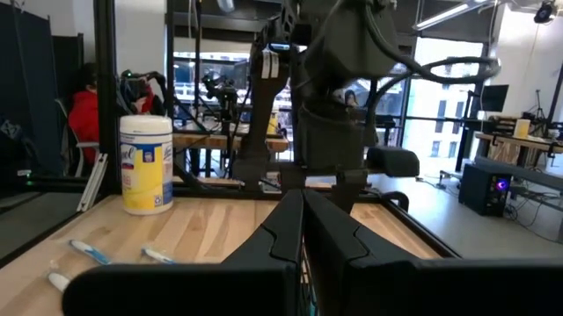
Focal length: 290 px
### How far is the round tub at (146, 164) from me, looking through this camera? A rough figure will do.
60 centimeters

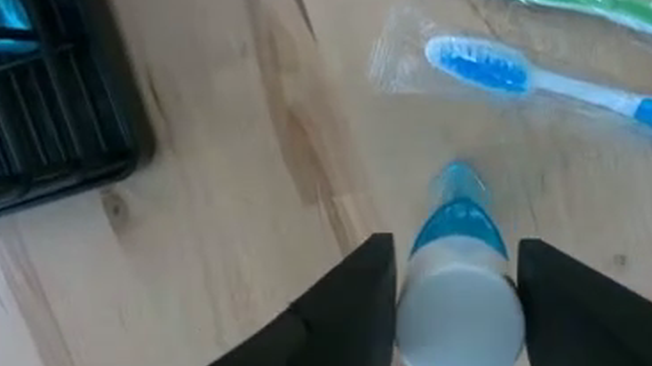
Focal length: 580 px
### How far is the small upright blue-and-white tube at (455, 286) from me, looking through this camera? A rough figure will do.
9 centimeters

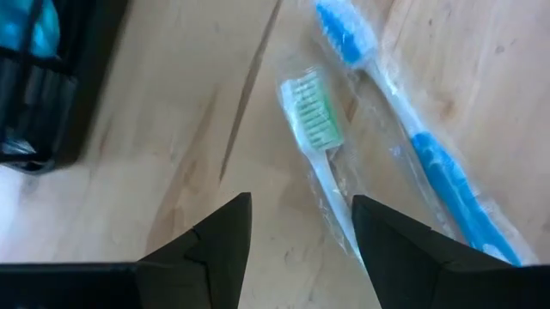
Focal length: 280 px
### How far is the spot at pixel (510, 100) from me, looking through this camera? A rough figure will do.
12 centimeters

